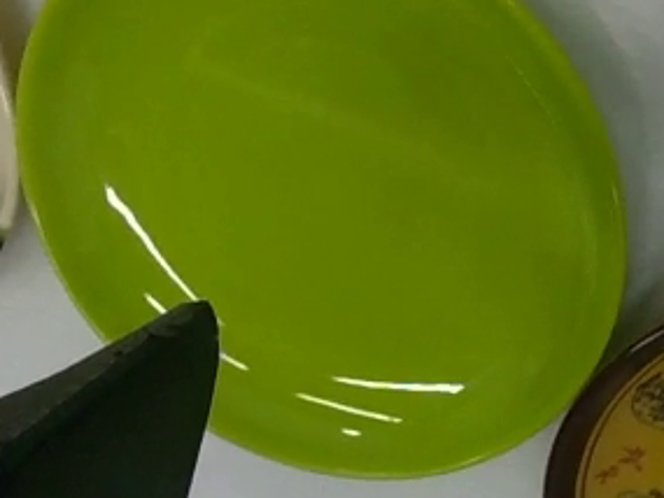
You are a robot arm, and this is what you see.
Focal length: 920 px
farther of the spot at (96,459) and the spot at (527,285): spot at (527,285)
closer one (the spot at (660,66), the spot at (166,201)): spot at (660,66)
nearest to cam (the spot at (434,250)|the spot at (161,434)): spot at (161,434)
camera-to-spot at (210,82) distance (mm): 221
distance from the spot at (527,285) to the spot at (166,201) (mm): 95
